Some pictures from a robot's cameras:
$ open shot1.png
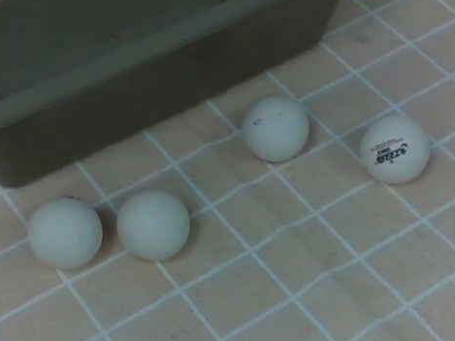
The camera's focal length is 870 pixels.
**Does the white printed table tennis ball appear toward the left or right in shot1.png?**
left

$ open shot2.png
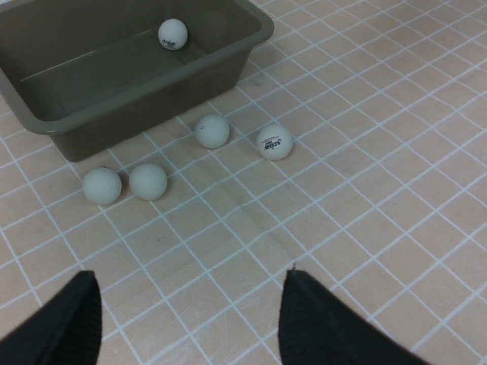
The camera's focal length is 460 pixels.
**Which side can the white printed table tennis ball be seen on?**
left

